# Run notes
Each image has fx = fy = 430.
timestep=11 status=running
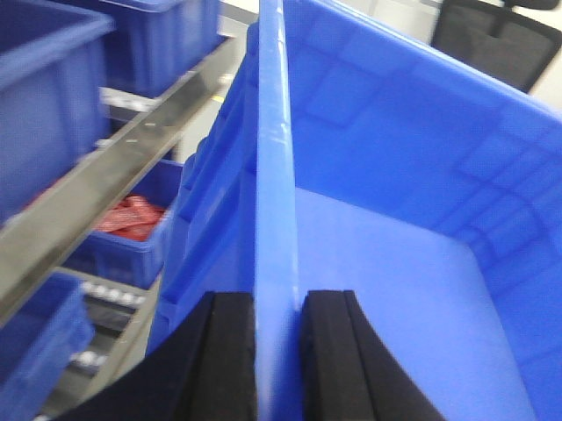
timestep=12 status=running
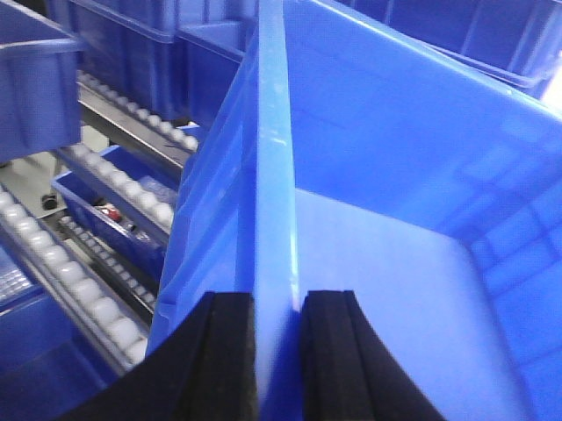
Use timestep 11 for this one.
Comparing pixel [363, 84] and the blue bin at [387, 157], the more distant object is the blue bin at [387, 157].
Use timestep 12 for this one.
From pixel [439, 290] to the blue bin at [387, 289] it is 5 cm.
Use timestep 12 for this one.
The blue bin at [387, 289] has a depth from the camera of 37 cm.
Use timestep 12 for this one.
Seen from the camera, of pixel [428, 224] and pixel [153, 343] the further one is pixel [428, 224].
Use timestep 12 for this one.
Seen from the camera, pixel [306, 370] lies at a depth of 9 cm.
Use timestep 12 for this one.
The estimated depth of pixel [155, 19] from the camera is 66 cm.
